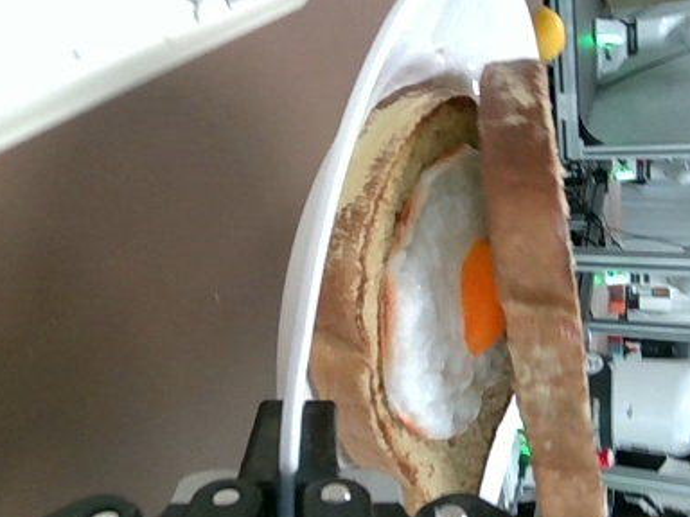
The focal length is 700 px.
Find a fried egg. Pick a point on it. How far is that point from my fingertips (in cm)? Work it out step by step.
Where the fingertips would meet: at (296, 441), depth ≈ 16.4 cm
Fried egg: at (444, 358), depth ≈ 19.6 cm
Ahead = object depth − fingertip depth = 19.6 − 16.4 = 3.2 cm
Right of the fingertips ≈ 4.0 cm
Down from the fingertips ≈ -1.2 cm
Total distance = √(ahead² + right² + down²) = √(3.2² + 4.0² + (-1.2)²) = 5.3 cm
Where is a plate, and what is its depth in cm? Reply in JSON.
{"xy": [460, 18], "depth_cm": 21.3}
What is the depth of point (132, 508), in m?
0.11
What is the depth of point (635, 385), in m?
0.82
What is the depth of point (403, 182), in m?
0.19
